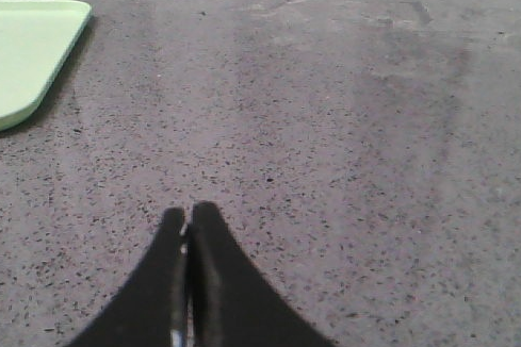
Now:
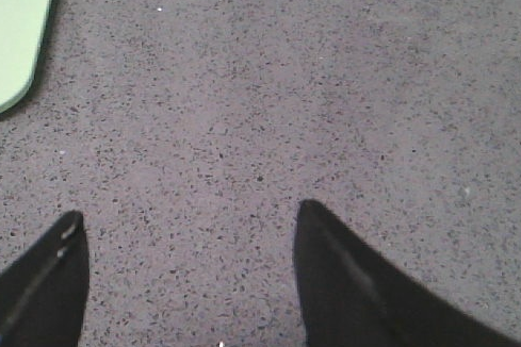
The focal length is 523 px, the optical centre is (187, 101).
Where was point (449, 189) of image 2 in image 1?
[478, 189]
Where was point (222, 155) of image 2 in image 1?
[228, 163]
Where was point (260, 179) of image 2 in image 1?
[270, 180]
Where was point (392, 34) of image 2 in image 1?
[398, 83]
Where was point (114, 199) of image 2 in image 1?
[111, 194]
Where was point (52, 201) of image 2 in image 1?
[44, 195]
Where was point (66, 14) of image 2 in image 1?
[79, 71]
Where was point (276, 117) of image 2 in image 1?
[285, 136]
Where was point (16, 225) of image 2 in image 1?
[1, 213]
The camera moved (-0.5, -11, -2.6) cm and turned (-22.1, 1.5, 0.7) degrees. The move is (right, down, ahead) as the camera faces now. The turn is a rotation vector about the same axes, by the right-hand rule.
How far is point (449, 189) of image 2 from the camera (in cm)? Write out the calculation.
Match in image 1: (478, 189)
Lens distortion: small
With the camera's turn undone = (478, 189) rotated by (22.1, -1.5, -0.7) degrees = (463, -19)
Shift in y = -19 - 189 = -208 px
Pixels from centre = -19 - 101 = -120 px
Depth = (focal length × move down - pixels from centre × move ahead) / shift = (523 × (-11) - (-120) × (-2.6)) / (-208) = (-5753 - 312) / (-208) = -6065 / (-208) = 29.2 cm
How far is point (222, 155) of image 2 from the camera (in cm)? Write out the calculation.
Match in image 1: (228, 163)
Lens distortion: small
With the camera's turn undone = (228, 163) rotated by (22.1, -1.5, -0.7) degrees = (215, -43)
Shift in y = -43 - 155 = -198 px
Pixels from centre = -43 - 101 = -144 px
Depth = (focal length × move down - pixels from centre × move ahead) / shift = (523 × (-11) - (-144) × (-2.6)) / (-198) = (-5753 - 374.4) / (-198) = -6127.4 / (-198) = 30.9 cm
